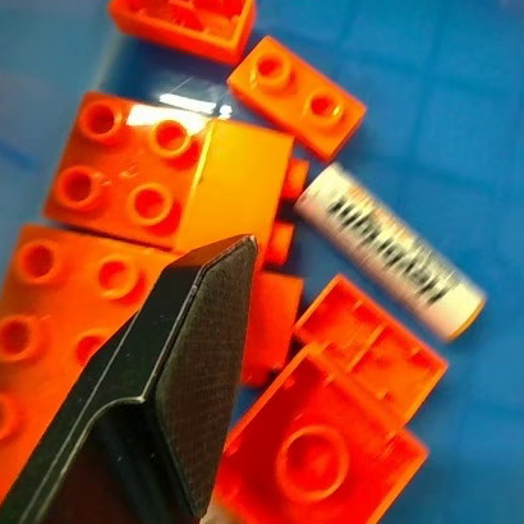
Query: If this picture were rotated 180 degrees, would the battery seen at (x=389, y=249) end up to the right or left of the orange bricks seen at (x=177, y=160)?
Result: Left.
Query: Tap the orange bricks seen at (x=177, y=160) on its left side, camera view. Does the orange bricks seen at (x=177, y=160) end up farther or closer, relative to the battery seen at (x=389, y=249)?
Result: Closer.
